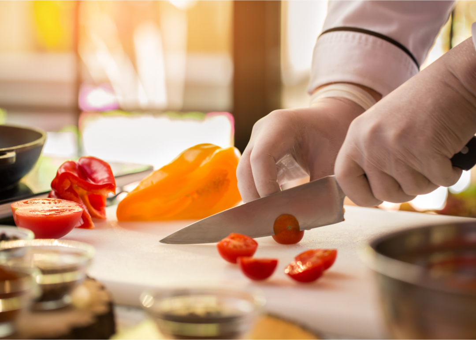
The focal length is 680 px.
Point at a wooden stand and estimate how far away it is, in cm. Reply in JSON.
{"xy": [72, 316], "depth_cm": 41.2}
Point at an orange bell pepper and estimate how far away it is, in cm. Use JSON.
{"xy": [185, 187], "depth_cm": 66.5}
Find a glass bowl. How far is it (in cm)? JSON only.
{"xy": [203, 311], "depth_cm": 39.7}
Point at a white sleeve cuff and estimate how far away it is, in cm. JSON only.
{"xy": [360, 62], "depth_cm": 65.3}
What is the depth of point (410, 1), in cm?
65.8
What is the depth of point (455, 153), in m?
0.52
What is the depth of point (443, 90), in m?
0.51
